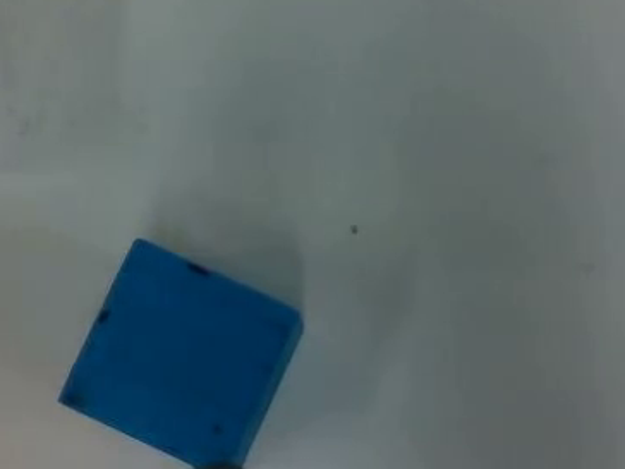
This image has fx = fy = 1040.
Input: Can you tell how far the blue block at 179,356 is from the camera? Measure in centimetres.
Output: Close to 27.9 cm.
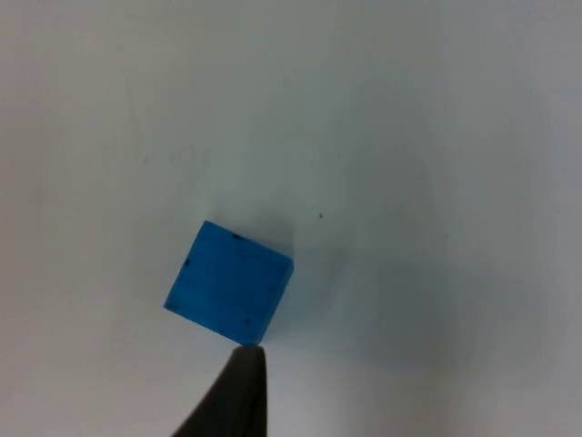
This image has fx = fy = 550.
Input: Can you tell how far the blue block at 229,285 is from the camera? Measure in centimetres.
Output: Close to 28.0 cm.
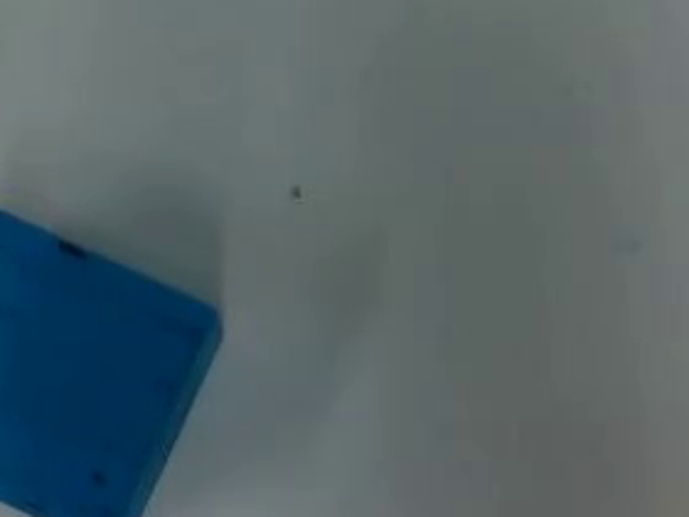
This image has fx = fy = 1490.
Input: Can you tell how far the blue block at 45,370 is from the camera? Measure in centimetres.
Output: Close to 27.7 cm.
